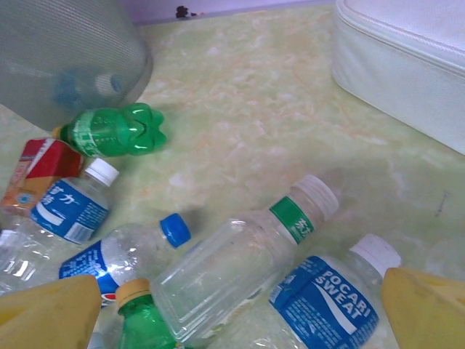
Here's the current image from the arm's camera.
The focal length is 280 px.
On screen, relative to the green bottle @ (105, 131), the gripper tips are lower.
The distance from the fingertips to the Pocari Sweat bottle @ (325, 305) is 4.2 inches.
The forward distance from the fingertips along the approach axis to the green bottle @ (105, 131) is 9.6 inches.
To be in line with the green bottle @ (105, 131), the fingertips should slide 5.9 inches left.
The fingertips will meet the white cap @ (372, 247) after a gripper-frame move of 3.8 inches right, 2.3 inches down and 3.6 inches forward.
